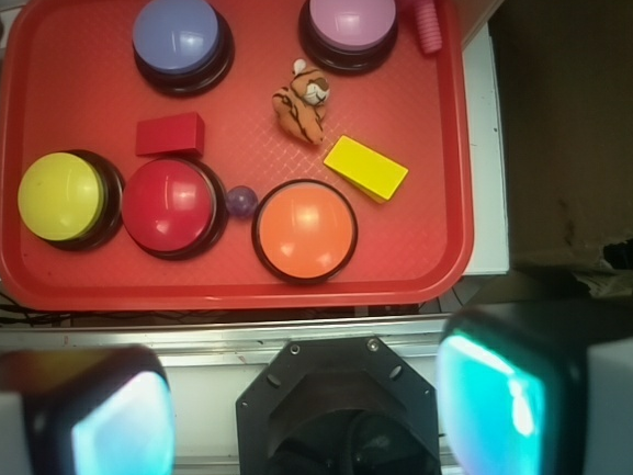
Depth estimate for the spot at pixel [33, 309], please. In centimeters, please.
29.2

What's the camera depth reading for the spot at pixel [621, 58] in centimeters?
23.6

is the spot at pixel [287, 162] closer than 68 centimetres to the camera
yes

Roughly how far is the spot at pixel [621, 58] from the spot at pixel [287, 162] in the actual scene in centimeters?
26.0

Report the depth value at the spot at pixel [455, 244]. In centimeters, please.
30.3

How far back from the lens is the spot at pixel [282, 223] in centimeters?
26.9

